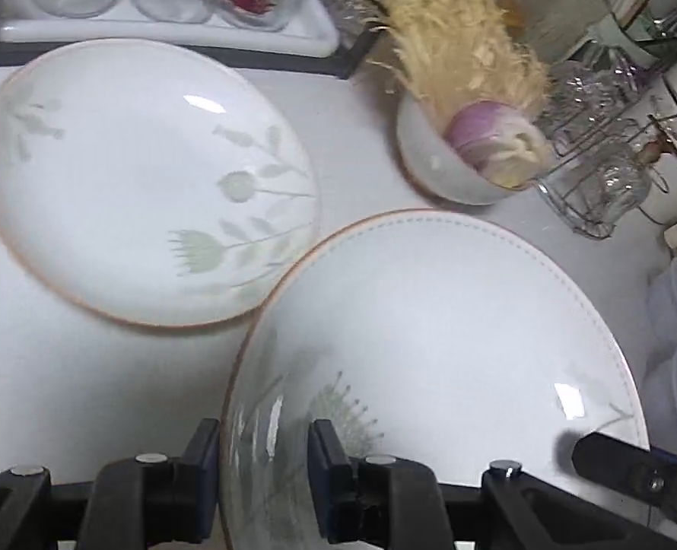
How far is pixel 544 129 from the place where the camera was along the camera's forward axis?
558 mm

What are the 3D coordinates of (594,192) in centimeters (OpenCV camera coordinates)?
(25.3, -8.1, 51.6)

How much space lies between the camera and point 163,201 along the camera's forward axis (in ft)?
0.984

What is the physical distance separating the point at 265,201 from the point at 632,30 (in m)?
0.573

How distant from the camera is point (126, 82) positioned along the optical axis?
0.998 feet

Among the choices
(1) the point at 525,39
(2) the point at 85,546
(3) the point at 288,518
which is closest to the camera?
(2) the point at 85,546

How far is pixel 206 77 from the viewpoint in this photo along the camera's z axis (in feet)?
1.067

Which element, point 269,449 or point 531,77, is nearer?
point 269,449

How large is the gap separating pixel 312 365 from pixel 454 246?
0.216 feet

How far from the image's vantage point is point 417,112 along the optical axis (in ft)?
1.206

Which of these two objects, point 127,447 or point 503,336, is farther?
point 127,447

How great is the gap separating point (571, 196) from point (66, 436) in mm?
500

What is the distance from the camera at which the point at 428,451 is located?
193mm

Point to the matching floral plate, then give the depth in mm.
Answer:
(146, 190), 297 mm

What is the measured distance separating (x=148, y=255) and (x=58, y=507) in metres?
0.208

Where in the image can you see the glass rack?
(154, 14)

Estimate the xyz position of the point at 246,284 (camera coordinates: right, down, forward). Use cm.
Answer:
(-4.7, 0.5, 28.5)

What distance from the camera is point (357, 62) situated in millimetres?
435

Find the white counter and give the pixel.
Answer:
[116, 386]

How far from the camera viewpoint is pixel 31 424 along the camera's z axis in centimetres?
21.5

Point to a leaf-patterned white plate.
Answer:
(435,356)
